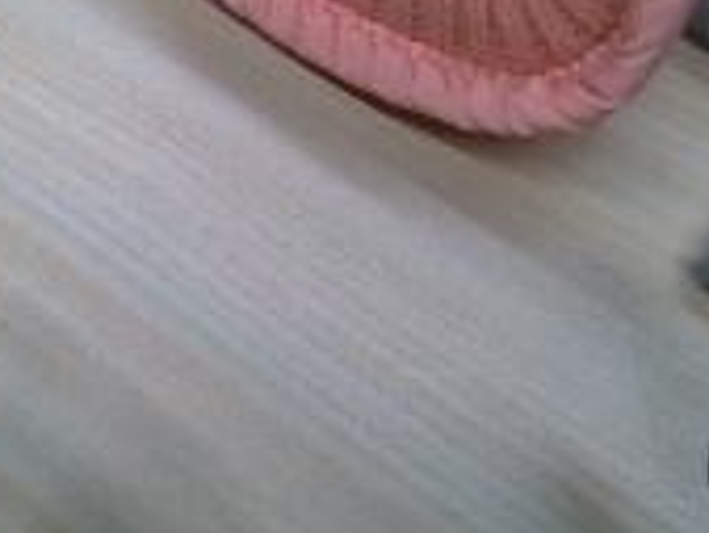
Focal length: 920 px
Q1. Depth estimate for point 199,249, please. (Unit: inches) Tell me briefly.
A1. In this image, the depth of point 199,249 is roughly 5.1 in.

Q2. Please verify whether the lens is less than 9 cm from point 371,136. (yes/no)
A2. no

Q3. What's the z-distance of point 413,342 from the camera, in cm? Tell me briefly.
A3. Point 413,342 appears at a camera distance of 12.6 cm.

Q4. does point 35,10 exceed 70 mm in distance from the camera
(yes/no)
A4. yes

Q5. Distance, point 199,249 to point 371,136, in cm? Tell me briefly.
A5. The estimated distance from point 371,136 to point 199,249 is 3.2 cm.

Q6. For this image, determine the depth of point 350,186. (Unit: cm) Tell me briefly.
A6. The estimated depth of point 350,186 from the camera is 13.6 cm.

